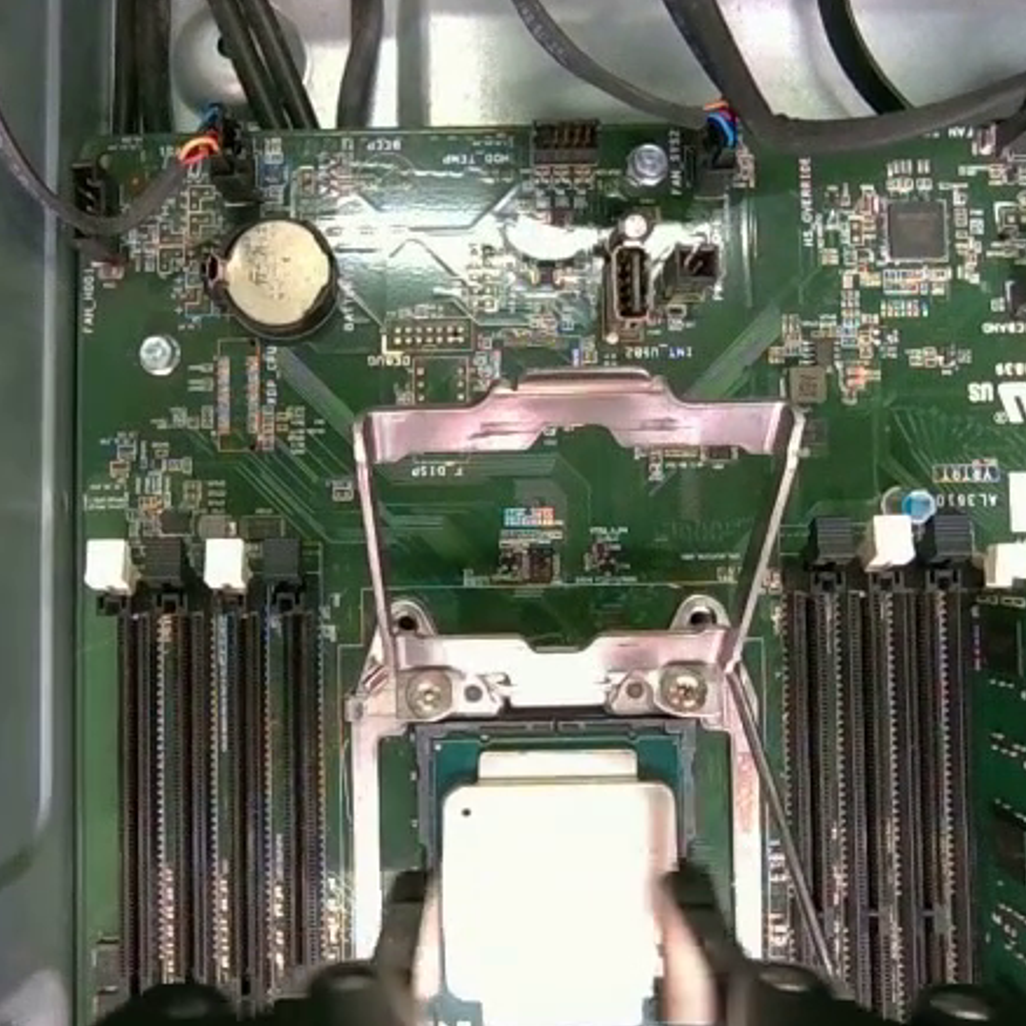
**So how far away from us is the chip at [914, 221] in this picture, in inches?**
7.0 inches.

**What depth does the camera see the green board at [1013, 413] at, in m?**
0.176 meters.

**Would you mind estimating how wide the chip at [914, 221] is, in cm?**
1.2 centimeters.

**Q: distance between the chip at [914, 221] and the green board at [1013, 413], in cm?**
4.1 centimeters.

